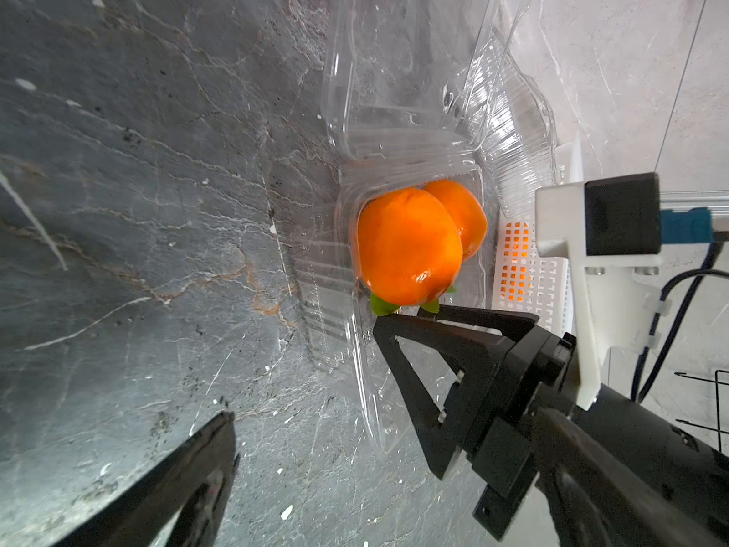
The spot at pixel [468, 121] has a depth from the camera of 35.0 cm.
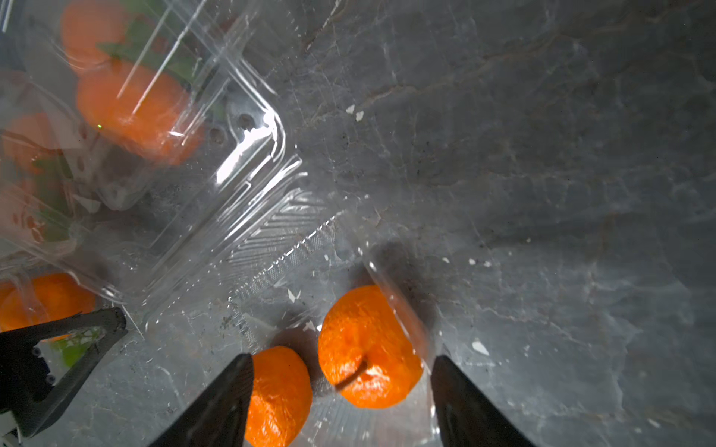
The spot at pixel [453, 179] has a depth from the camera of 13.7 cm.
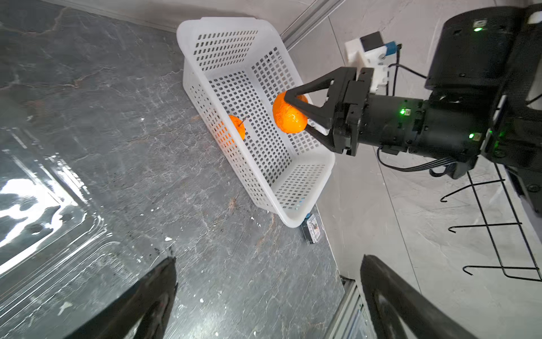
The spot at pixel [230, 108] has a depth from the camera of 41.4 cm.
